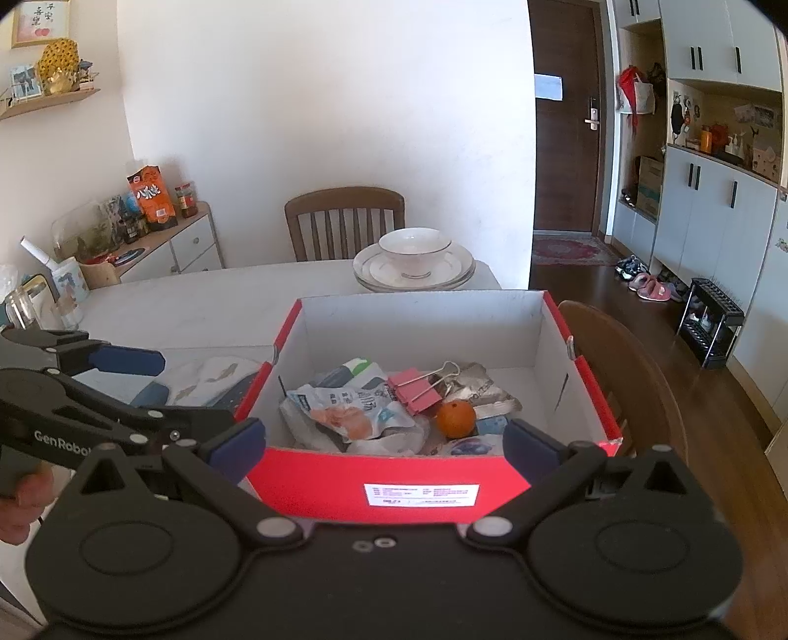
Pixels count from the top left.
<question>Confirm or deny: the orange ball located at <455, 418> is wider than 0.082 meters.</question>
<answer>no</answer>
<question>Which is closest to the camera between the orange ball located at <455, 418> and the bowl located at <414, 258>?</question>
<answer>the orange ball</answer>
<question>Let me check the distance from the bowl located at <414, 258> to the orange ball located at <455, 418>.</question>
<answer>about 0.290 meters</answer>
